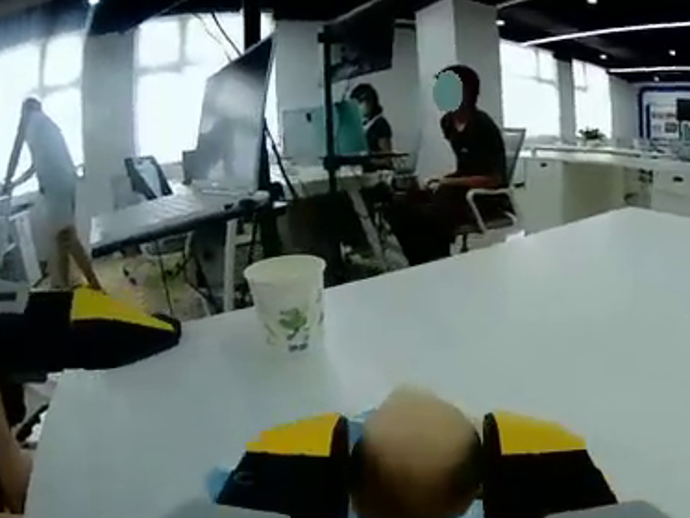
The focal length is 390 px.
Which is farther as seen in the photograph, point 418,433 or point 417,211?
point 417,211

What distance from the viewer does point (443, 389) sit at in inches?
11.43

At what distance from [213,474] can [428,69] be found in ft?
15.63

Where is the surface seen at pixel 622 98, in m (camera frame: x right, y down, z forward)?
(4.537, -2.679, 4.896)

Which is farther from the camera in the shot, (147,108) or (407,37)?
(407,37)

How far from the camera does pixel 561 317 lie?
0.37 metres

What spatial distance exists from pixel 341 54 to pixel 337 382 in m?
1.68

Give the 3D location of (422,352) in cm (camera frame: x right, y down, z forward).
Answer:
(7.0, 8.7, 35.0)

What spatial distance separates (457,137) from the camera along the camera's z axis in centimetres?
192.9

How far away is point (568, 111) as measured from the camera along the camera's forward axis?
5.21 m

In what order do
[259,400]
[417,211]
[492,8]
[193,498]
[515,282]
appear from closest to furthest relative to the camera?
[193,498]
[259,400]
[515,282]
[417,211]
[492,8]

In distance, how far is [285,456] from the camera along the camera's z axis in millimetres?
82

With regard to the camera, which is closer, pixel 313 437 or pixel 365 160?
pixel 313 437

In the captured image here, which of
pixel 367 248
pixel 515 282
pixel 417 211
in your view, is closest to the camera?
pixel 515 282

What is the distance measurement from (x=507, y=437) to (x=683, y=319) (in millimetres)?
379

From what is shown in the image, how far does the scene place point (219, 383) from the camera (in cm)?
32.3

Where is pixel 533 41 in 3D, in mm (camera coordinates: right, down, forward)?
(2807, -3390, 4845)

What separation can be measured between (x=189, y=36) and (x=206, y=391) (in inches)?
187.96

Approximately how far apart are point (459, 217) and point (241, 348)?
1734mm

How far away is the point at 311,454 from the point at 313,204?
2.12 m

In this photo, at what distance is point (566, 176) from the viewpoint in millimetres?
2687

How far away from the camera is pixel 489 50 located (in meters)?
3.94

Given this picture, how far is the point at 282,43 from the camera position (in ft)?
14.01
